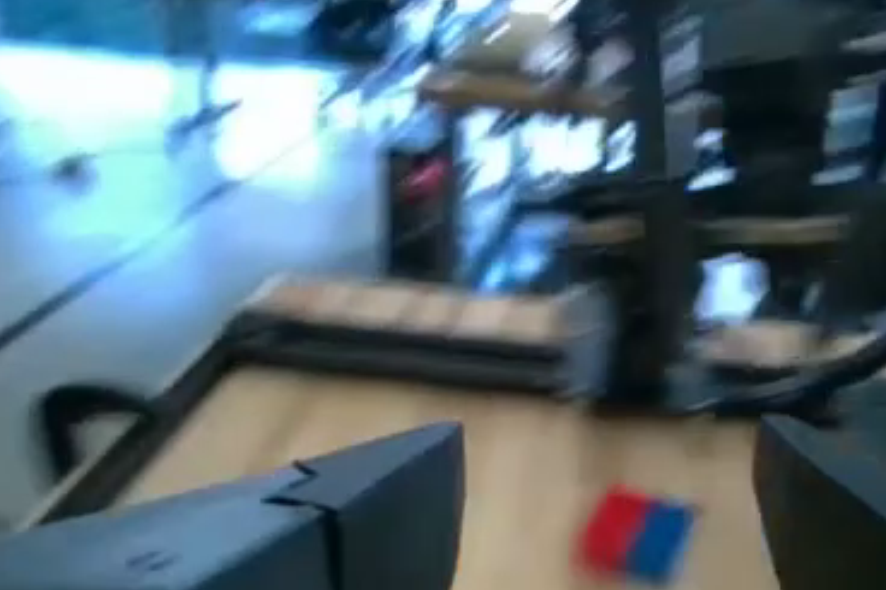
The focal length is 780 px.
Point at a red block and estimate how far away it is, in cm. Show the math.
Position in the image: (612, 531)
Endpoints: (594, 567), (630, 491)
Size in pixels = √((630 − 594)² + (567 − 491)²) = 84 px
True size ≈ 5.9 cm
Depth = focal length × true size / size in pixels = 780 × 5.9 / 84 = 54.8 cm
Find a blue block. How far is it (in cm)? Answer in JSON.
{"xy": [665, 528], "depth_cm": 52.0}
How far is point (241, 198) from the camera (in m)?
3.343
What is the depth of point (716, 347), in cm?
75.3
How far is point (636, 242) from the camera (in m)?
0.358
